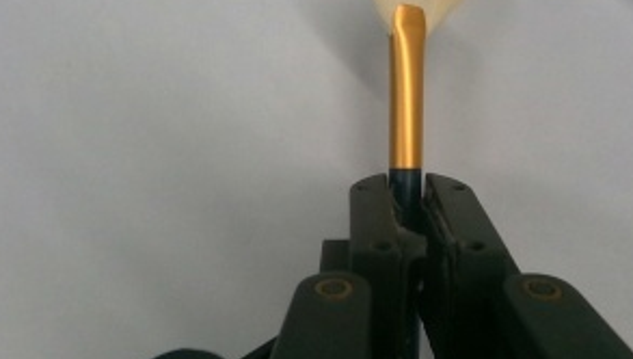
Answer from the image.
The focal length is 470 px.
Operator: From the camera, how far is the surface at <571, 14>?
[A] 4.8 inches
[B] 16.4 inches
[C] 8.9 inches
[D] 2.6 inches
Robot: A
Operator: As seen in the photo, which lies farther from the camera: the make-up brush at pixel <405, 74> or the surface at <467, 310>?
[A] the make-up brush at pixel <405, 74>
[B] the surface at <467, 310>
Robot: A
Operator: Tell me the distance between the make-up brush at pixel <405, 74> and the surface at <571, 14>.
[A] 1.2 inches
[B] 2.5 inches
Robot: B
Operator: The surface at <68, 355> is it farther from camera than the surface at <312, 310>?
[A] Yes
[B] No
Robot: A
